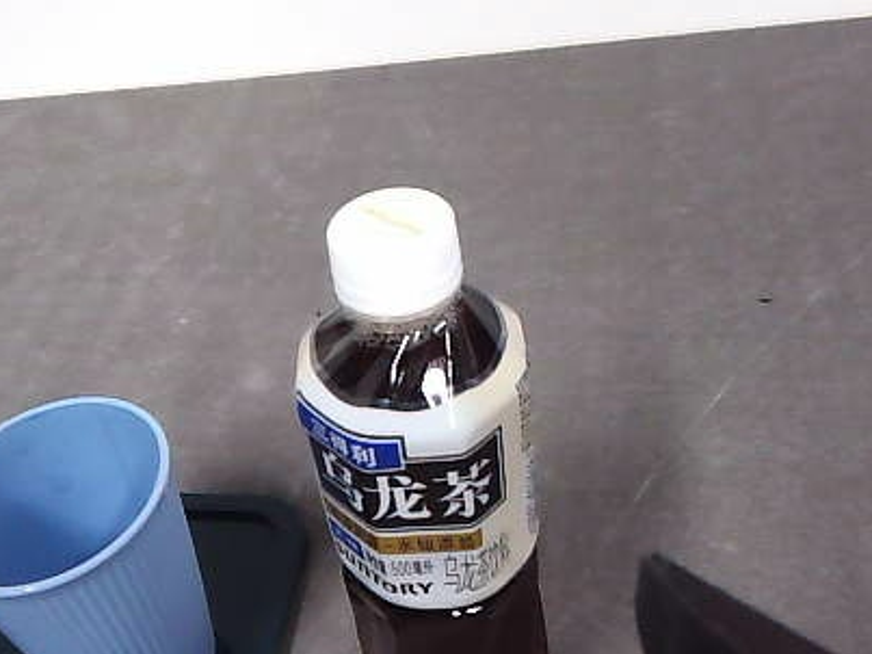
Query: how far is the white cap near <390, 241> from the bottle near <414, 371> in real life
[A] 123mm
[B] 62mm
[C] 31mm
Result: [C] 31mm
Query: Could you tell me the width of the white cap?
[A] 54mm
[B] 29mm
[C] 101mm
[D] 16mm
Result: [B] 29mm
Query: Quick one: depth of the bottle near <414, 371>?
[A] 85mm
[B] 52mm
[C] 138mm
[D] 225mm
Result: [D] 225mm
